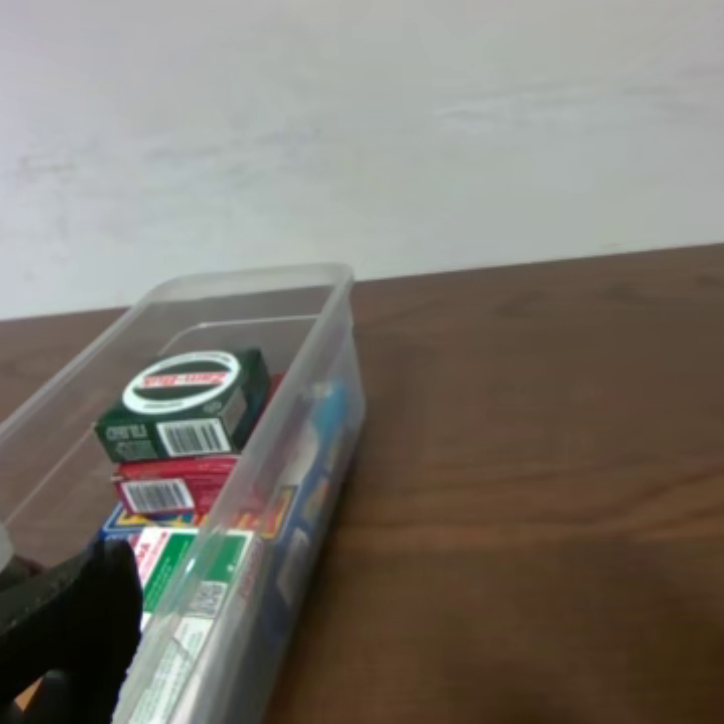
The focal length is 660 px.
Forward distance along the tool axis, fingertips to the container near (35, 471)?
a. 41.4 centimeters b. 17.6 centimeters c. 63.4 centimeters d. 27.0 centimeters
b.
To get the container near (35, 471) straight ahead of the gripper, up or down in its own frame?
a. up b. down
b.
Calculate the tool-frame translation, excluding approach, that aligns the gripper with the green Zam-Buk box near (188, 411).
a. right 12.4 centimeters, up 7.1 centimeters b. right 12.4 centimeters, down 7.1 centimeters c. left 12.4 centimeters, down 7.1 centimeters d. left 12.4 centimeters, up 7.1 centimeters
c.
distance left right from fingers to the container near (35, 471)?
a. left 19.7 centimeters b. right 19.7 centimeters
a.
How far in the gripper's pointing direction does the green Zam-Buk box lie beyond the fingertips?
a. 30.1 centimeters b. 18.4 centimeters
b.
